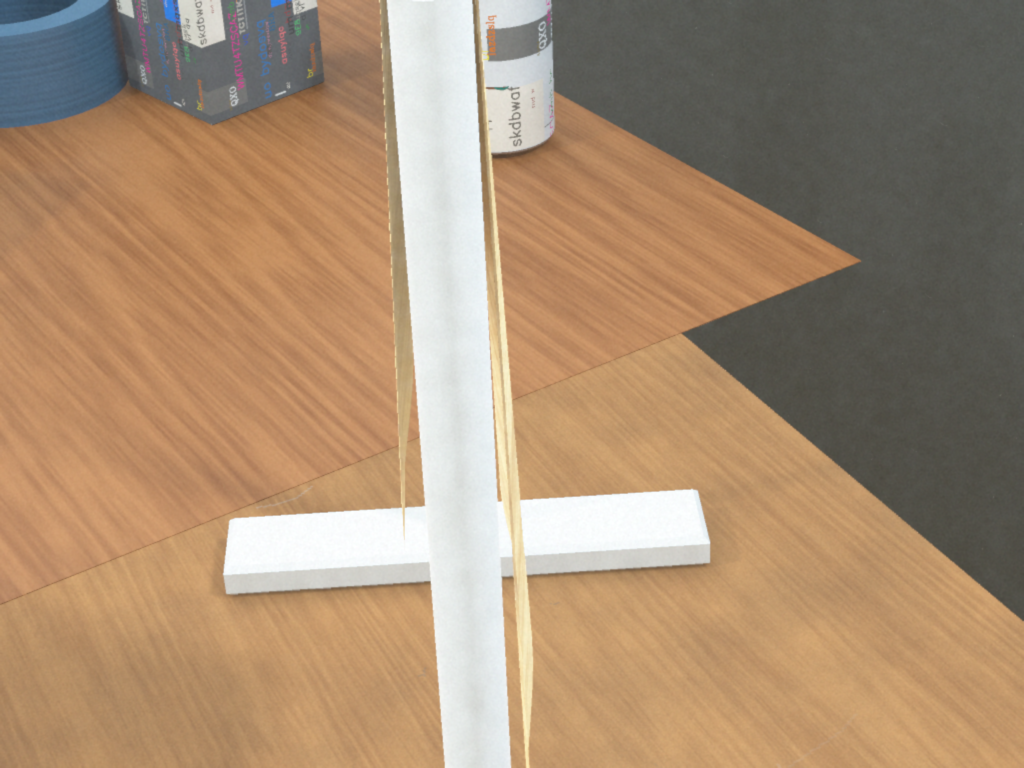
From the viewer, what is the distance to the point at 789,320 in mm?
1358

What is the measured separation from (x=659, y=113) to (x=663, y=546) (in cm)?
86.3

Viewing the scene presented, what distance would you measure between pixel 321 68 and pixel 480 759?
79.3 centimetres

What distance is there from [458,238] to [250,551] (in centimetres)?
45.9

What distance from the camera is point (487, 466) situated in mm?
197

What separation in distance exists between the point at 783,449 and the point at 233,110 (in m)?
0.387

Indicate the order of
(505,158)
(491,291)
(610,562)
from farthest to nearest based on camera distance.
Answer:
(505,158) → (610,562) → (491,291)

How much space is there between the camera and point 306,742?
1.861ft

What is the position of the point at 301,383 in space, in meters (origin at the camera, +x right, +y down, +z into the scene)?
(-0.082, 0.000, 0.737)

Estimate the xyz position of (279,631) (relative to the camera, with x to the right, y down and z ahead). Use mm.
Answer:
(-75, 80, 611)

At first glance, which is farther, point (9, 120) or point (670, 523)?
point (9, 120)

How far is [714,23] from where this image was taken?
1.338 meters

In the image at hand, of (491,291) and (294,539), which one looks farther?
(294,539)

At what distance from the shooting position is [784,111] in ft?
4.225

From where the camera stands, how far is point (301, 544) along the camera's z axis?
24.81 inches

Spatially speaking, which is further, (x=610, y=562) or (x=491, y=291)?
(x=610, y=562)

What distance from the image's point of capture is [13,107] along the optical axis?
0.945 meters

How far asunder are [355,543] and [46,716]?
114 mm

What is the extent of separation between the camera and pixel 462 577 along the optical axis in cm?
20.3

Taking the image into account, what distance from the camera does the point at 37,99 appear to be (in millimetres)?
945

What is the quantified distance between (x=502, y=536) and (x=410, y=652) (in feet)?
0.176

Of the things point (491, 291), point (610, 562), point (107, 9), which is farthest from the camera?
point (107, 9)

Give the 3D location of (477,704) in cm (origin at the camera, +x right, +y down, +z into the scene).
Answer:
(-0.4, 3.6, 21.3)
